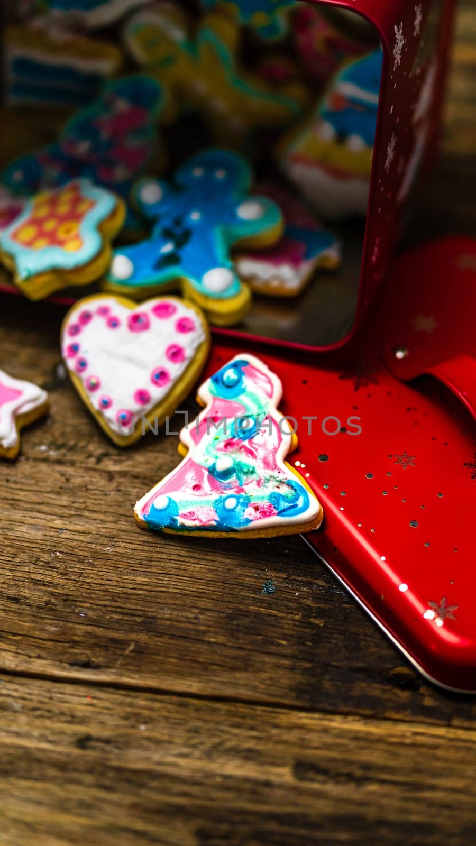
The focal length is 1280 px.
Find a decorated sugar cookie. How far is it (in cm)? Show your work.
Location: (235, 463)
Edges: (214, 536), (262, 362)
Span in pixels = √((262 − 214)² + (536 − 362)²) = 180 px
Real span ≈ 7.5 cm
Depth = focal length × real span / span in pixels = 1280 × 7.5 / 180 = 53.3 cm
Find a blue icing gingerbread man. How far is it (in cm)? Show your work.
Location: (197, 235)
Edges: (142, 297), (246, 163)
Span in pixels = √((246 − 142)² + (297 − 163)²) = 170 px
Real span ≈ 8.0 cm
Depth = focal length × real span / span in pixels = 1280 × 8.0 / 170 = 60.2 cm
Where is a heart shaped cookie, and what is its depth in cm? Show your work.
Location: (134, 359)
Edges: (88, 408), (190, 303)
Span in pixels = √((190 − 88)² + (408 − 303)²) = 146 px
Real span ≈ 6.5 cm
Depth = focal length × real span / span in pixels = 1280 × 6.5 / 146 = 57.0 cm
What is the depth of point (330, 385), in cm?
56.5
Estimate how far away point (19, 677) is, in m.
0.498
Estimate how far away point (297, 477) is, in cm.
52.7
